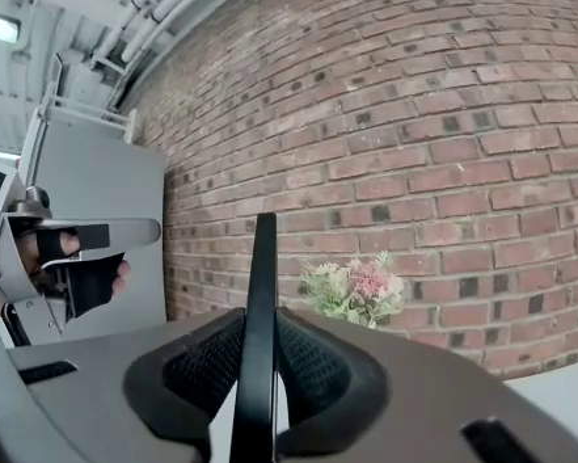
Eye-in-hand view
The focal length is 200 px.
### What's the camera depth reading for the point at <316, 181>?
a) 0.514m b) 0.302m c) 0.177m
a

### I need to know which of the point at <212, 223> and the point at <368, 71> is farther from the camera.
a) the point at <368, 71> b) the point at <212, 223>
b

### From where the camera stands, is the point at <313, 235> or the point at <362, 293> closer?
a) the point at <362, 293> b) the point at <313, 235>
a

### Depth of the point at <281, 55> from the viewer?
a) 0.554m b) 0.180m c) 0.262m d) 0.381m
a

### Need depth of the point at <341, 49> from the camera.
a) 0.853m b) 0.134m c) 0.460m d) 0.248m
c

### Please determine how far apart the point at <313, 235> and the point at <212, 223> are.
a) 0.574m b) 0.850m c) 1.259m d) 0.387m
d

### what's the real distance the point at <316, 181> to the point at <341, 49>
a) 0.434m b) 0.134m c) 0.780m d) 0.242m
a

